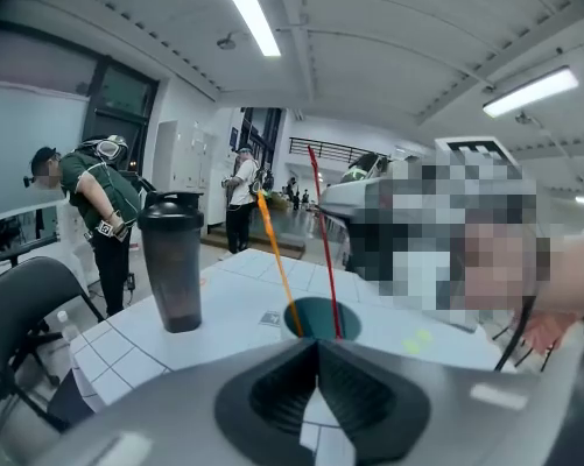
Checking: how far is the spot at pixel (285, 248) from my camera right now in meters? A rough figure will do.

3.0

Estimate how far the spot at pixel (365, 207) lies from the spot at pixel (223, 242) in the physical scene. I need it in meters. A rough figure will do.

3.0

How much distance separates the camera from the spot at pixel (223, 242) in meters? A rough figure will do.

2.9

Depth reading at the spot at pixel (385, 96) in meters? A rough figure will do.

2.3

